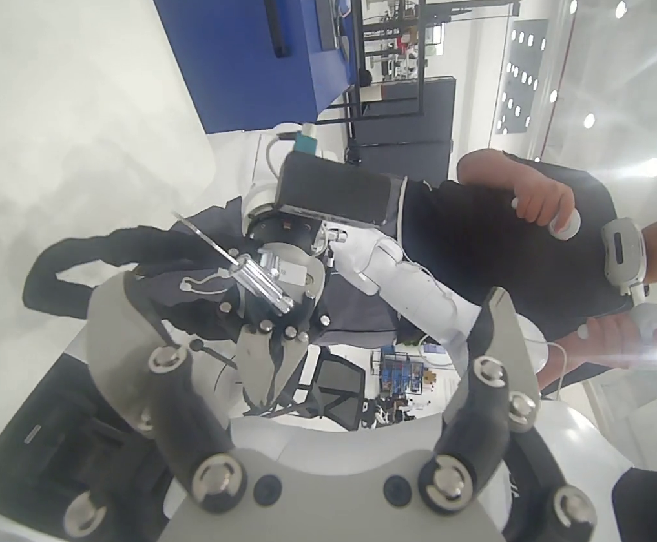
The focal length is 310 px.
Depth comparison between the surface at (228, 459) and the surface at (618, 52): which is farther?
surface at (618, 52)
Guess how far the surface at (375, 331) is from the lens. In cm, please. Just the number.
72.9
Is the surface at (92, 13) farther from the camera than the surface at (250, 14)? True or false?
false
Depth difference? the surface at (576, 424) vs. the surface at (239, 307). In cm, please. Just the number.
12.5
